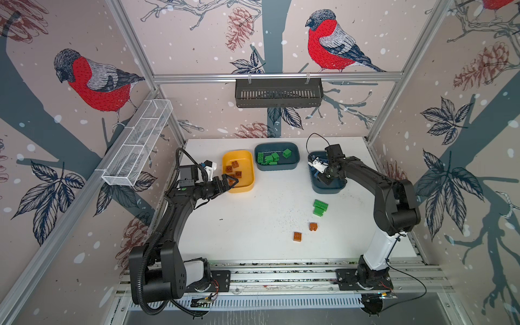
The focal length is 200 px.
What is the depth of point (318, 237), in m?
0.858
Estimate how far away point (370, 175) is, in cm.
59.6
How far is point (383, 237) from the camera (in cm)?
54.7
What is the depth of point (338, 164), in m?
0.728
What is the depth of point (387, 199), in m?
0.480
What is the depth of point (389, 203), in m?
0.510
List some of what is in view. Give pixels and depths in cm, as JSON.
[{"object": "green lego", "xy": [318, 211], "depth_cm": 92.6}, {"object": "brown lego", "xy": [297, 236], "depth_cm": 84.0}, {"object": "green lego", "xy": [320, 204], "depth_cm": 94.2}, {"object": "long green lego brick", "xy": [260, 155], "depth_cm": 114.4}, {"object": "yellow plastic bin", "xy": [239, 164], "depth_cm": 110.9}, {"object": "aluminium mounting rail", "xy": [286, 278], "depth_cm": 76.1}]
